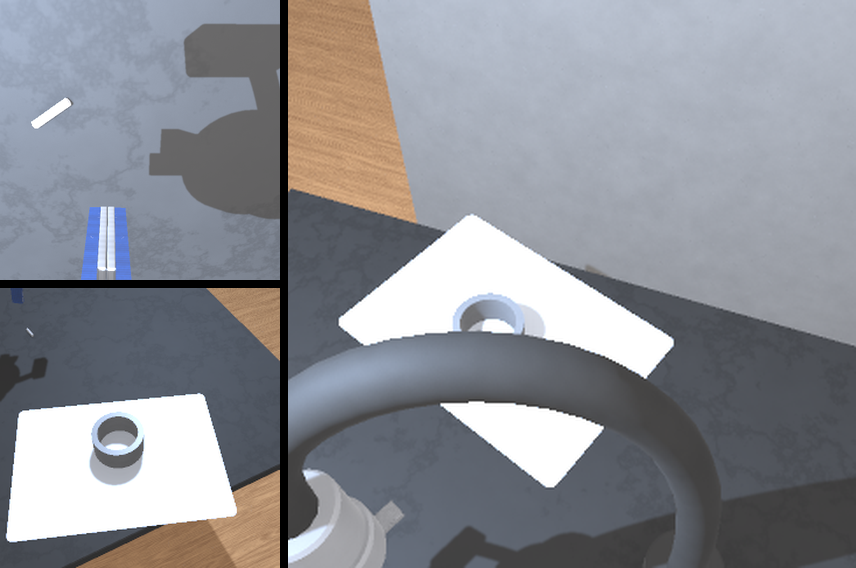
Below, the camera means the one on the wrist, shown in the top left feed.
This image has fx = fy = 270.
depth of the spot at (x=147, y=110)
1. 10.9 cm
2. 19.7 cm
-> 2. 19.7 cm
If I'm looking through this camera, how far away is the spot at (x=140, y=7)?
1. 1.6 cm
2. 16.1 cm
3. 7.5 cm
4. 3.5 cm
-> 2. 16.1 cm
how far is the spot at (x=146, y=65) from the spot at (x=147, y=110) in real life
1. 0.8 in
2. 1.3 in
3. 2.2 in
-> 2. 1.3 in
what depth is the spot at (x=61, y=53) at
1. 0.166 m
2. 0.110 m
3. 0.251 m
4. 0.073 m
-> 1. 0.166 m
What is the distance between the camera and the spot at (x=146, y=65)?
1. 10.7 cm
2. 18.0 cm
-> 2. 18.0 cm
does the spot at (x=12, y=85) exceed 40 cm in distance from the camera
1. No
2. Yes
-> 1. No
